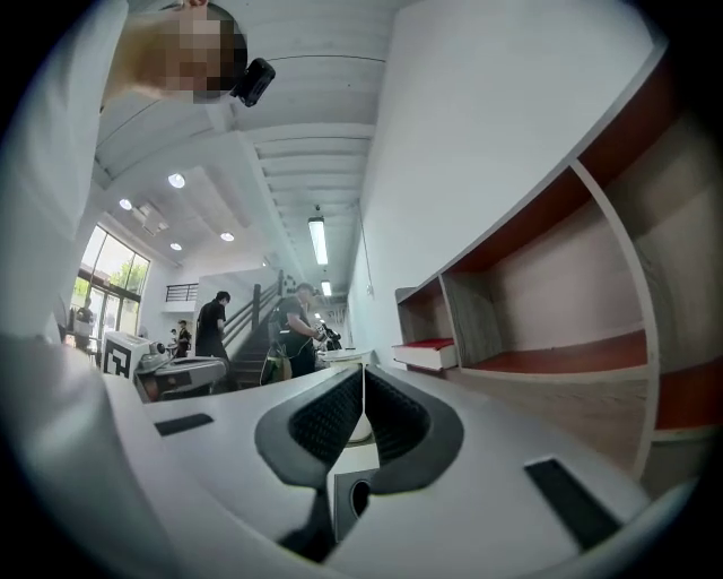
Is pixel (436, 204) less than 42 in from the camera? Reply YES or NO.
YES
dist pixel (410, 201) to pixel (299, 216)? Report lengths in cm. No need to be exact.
The distance separating pixel (410, 201) and pixel (299, 216) is roughly 216 cm.
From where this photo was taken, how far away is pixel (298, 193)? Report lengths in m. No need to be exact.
Pixel (298, 193) appears at a camera distance of 2.01 m.
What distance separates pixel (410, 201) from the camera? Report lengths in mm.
From the viewpoint of this photo, pixel (410, 201) is 786 mm away.
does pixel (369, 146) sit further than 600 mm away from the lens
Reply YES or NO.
YES
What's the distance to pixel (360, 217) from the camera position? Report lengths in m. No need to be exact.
Pixel (360, 217) sits 2.21 m from the camera.
